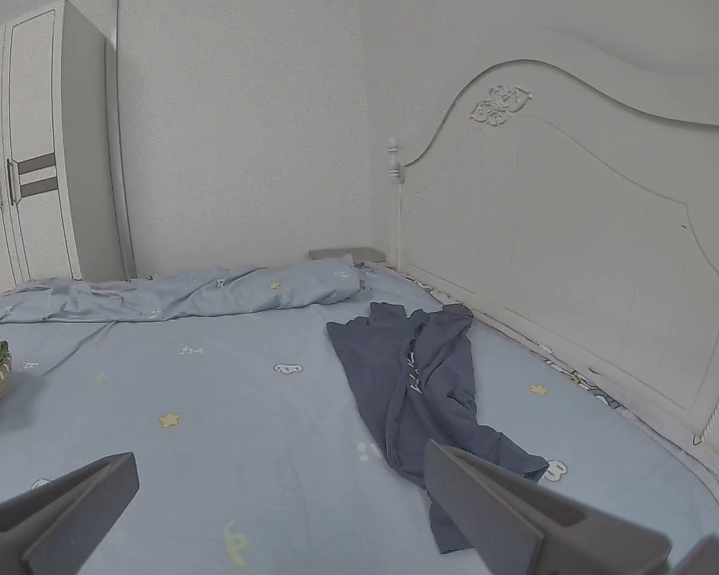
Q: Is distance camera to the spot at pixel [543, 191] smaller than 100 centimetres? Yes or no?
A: Yes.
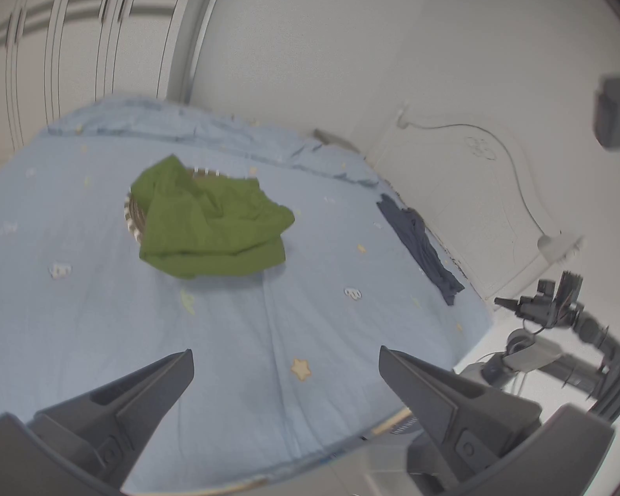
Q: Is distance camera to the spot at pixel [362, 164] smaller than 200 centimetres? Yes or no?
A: Yes.
